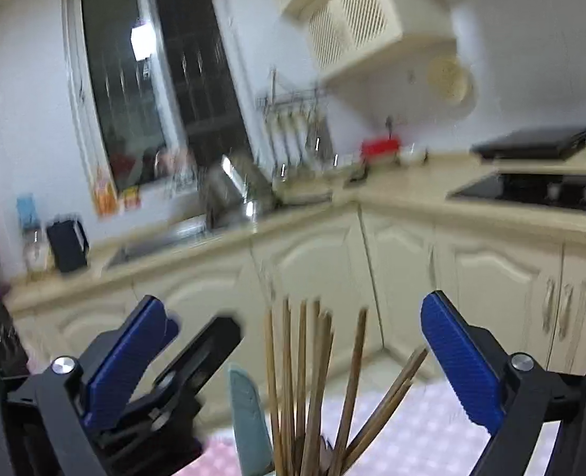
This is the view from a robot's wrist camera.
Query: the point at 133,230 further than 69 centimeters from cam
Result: yes
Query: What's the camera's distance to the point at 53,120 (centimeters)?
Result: approximately 122.2 centimeters
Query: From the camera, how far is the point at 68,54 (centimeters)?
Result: approximately 120.8 centimeters
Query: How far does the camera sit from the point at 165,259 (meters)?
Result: approximately 1.030 meters
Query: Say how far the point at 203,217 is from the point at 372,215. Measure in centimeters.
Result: approximately 84.4 centimeters
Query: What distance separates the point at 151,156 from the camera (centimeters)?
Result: approximately 154.7 centimeters
